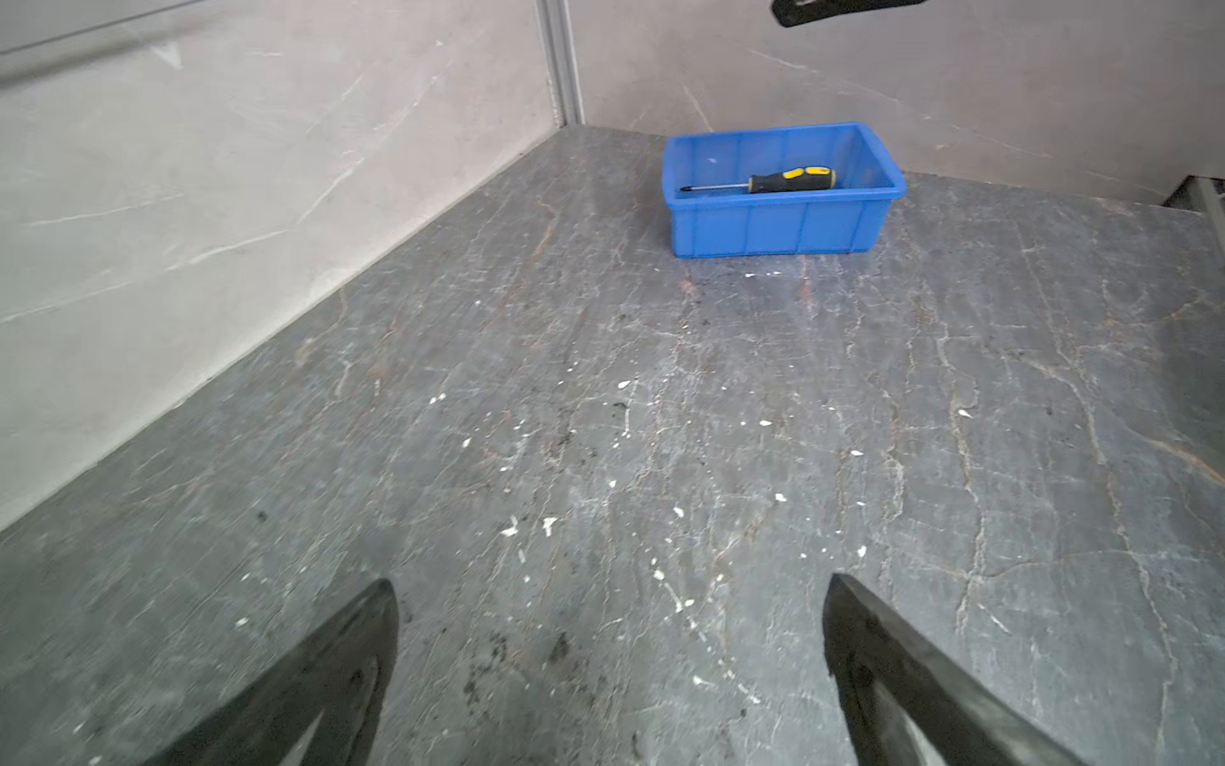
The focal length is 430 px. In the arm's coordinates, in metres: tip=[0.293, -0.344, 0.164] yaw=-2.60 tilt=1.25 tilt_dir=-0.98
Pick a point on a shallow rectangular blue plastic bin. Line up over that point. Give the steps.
Shallow rectangular blue plastic bin: at (734, 221)
Spot straight below the gripper: (652, 726)
Error right in the picture ≈ 0.102 m
Error up in the picture ≈ 0.328 m
Picture right, in the arm's axes = (cos(yaw), sin(yaw)) = (cos(-2.60), sin(-2.60)) = (-0.857, -0.516)
Picture up, in the arm's axes = (-sin(yaw), cos(yaw)) = (0.516, -0.857)
Move = error right × picture right + error up × picture up = 0.102 × (-0.857, -0.516) + 0.328 × (0.516, -0.857) = (0.082, -0.334) m
Goal = tip + move = (0.293, -0.344) + (0.082, -0.334) = (0.375, -0.678) m
Length of the move = √(0.082² + (-0.334)²) = 0.344 m
Lined up before moving (within 0.02 m)? 0.344 ≥ 0.02, so no
